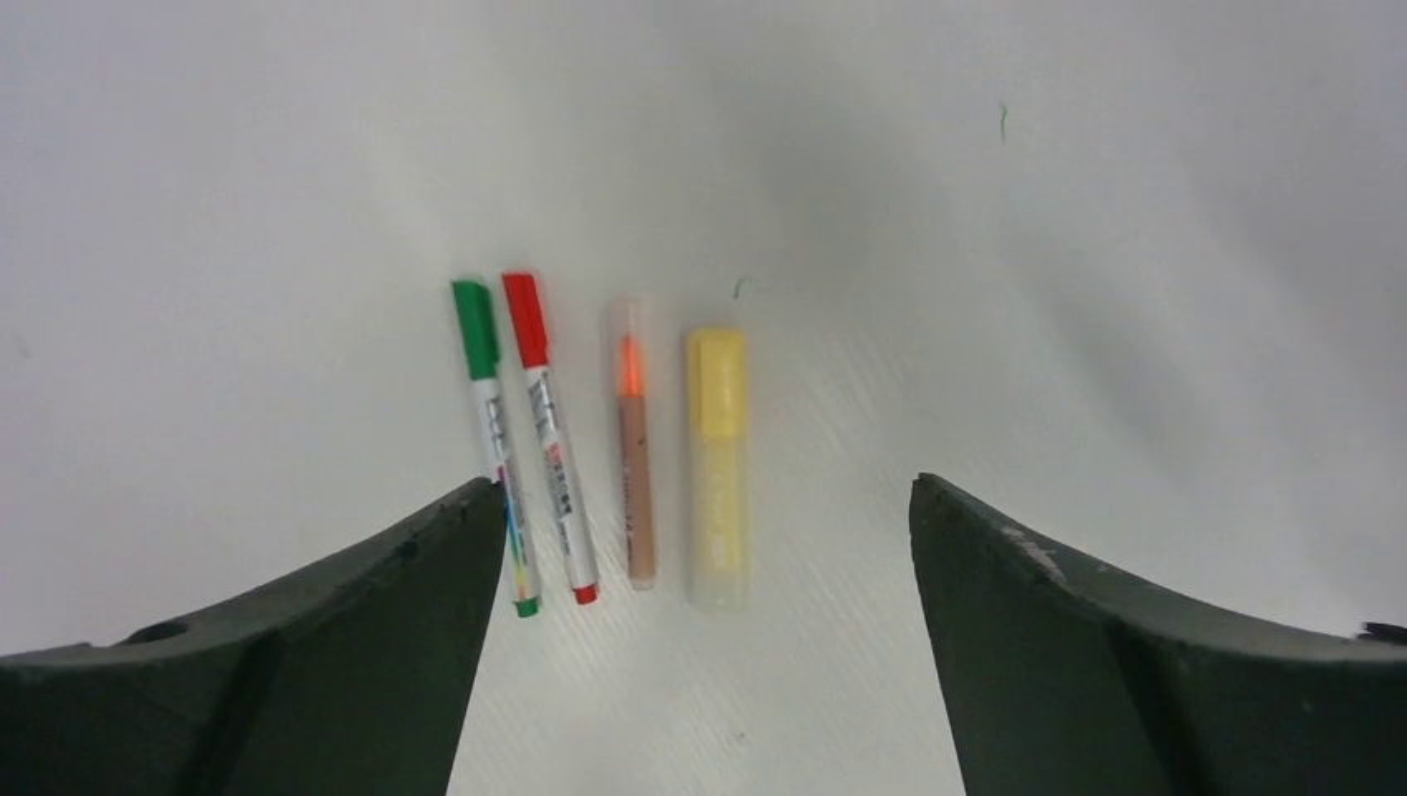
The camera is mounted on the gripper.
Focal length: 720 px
<question>Which way across the photo must the yellow pen at (715, 508) be dragged so that it reaches the green cap at (475, 327)? Answer right or left.</question>
<answer>Left.</answer>
<question>Would you say the yellow cap at (715, 378) is wider than 0.4 in? Return a boolean.</question>
<answer>True</answer>
<question>If the robot picked up the yellow pen at (715, 508), which way would it have to carry it in the image to reach the red cap at (525, 317), down or up?</question>
<answer>Up.</answer>
<question>To reach the yellow pen at (715, 508) in this image, which way should the green cap at (475, 327) go vertically?</question>
<answer>Down.</answer>
<question>Express, in the camera's frame, the shift needed to bring the yellow cap at (715, 378) to the location of the red cap at (525, 317): left/right, up/down, forward/back. Roughly is fine.</question>
<answer>Left: 3 in, up: 1 in and back: 0 in.</answer>
<question>is the yellow pen at (715, 508) less than 0.5 in across
Return a boolean.</question>
<answer>False</answer>
<question>For reaching the green cap at (475, 327), does the orange pen at (634, 471) go up or down in the picture?</question>
<answer>Up.</answer>
